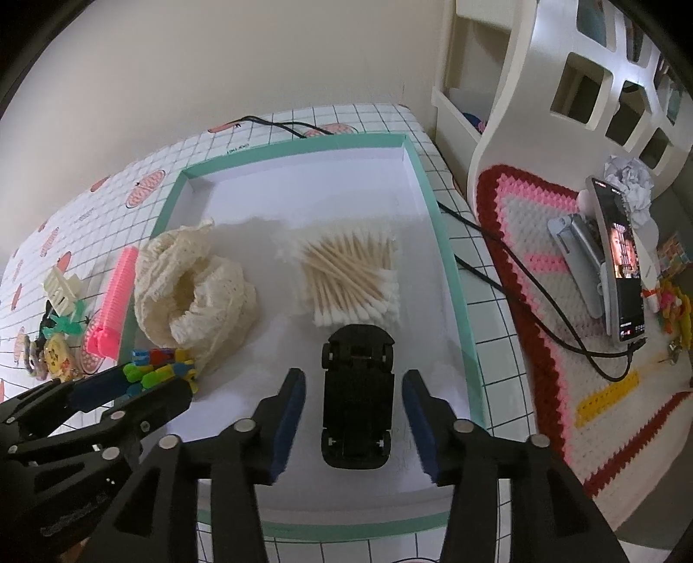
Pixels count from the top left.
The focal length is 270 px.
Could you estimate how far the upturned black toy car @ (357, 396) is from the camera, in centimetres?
Roughly 9.8 cm from the viewpoint.
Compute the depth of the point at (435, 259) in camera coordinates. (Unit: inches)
Maybe 6.8 in.
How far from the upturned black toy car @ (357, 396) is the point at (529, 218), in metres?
roughly 0.240 m
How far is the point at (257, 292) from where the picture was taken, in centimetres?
Around 17.6 cm.
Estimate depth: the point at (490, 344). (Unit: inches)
Roughly 6.4 in from the viewpoint.
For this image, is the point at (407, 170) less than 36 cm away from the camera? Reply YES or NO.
YES.
